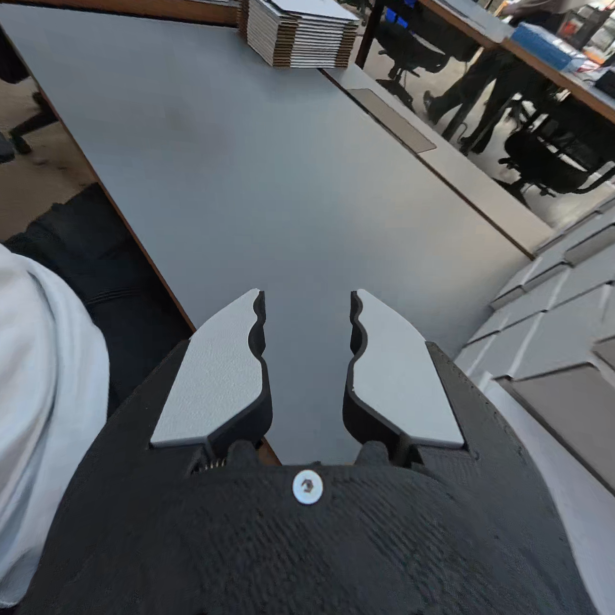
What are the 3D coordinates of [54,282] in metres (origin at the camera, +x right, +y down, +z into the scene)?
(-0.266, -0.026, 0.272)

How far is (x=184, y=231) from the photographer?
31.4 centimetres

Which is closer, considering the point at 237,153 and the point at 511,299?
the point at 511,299

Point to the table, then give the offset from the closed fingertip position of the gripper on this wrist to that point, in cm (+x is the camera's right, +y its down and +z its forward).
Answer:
(233, 166), offset (-11.5, -20.8, 25.1)

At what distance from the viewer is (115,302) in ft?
0.973

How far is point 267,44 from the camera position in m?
0.572

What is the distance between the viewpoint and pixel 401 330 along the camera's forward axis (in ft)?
0.319

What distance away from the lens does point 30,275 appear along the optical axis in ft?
0.839

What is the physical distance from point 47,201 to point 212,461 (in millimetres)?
1579

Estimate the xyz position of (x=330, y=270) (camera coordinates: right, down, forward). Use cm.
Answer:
(3.1, -5.0, 35.0)

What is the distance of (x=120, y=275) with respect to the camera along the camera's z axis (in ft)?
1.030

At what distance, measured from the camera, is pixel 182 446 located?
0.061m

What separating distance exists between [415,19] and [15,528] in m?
2.572

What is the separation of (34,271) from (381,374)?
14.50 inches

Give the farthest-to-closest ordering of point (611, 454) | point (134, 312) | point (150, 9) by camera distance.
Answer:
1. point (150, 9)
2. point (134, 312)
3. point (611, 454)

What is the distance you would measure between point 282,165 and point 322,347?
1.051 feet

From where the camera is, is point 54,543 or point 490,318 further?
point 490,318

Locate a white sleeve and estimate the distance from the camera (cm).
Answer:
(40, 366), 21.2 cm

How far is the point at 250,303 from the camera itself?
11.3cm
